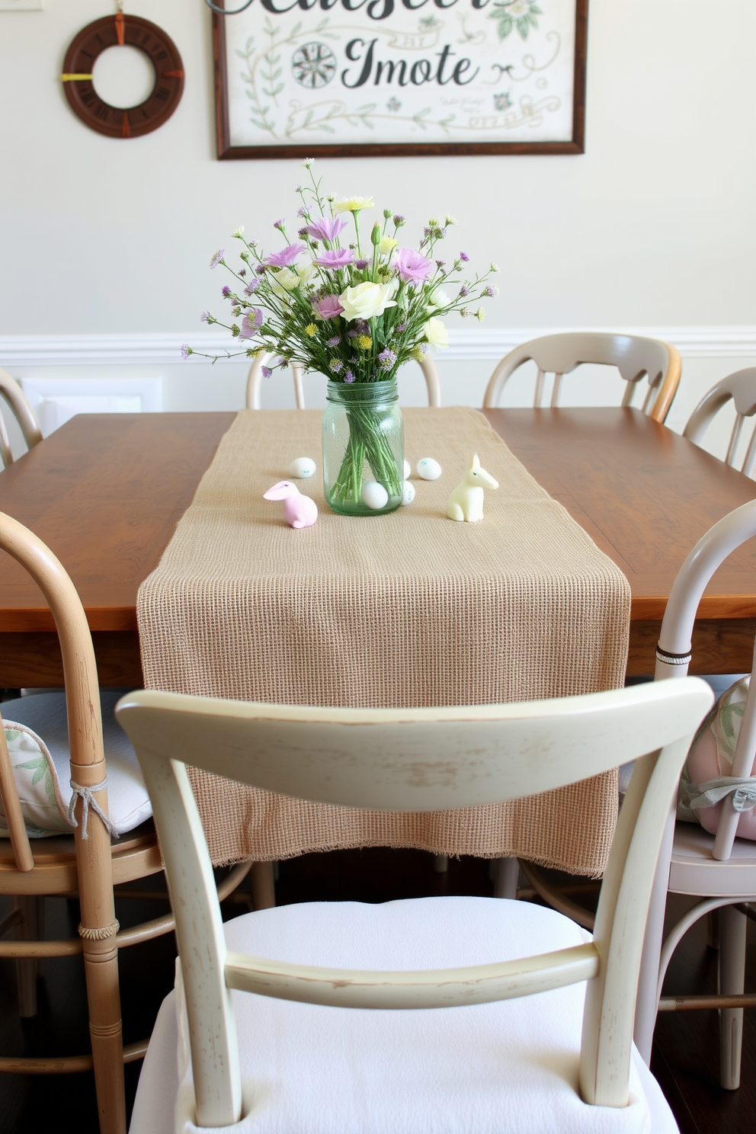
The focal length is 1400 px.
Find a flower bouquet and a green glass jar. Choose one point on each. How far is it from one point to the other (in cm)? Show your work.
Flower bouquet: at (348, 323), depth ≈ 151.2 cm
Green glass jar: at (363, 448), depth ≈ 159.6 cm
Difference in the image plane ≈ 12.8 cm
Depth difference = 159.6 - 151.2 = 8.4 cm
Distance = √(difference in the image plane² + depth difference²) = √(12.8² + 8.4²) = 15.3 cm
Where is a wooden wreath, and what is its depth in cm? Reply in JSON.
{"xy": [132, 39], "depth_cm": 274.8}
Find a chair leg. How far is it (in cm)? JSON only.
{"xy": [731, 988], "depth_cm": 162.9}
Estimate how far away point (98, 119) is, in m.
2.808
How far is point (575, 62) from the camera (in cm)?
279.0
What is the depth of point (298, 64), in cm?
278.0
